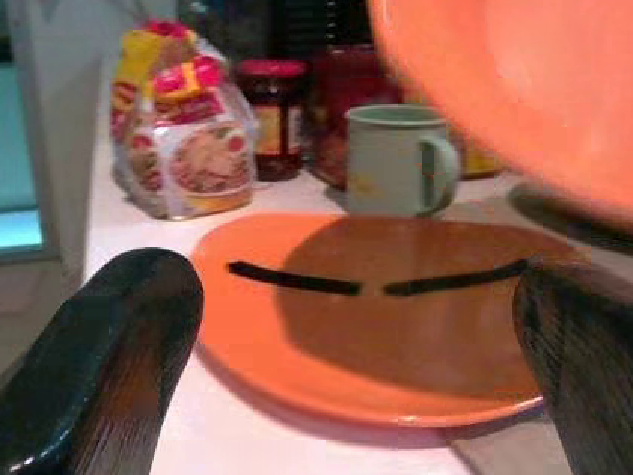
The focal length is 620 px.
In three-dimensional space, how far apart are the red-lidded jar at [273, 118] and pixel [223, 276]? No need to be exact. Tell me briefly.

approx 10 inches

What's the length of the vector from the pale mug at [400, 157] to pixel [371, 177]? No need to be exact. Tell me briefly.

Looks like 1 inch.

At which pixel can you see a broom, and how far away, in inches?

This photo doesn't show any broom.

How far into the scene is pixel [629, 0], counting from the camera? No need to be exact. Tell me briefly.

9 inches, roughly.

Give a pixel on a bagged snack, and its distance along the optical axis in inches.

[183, 133], 18 inches

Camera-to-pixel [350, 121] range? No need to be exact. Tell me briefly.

18 inches or so.

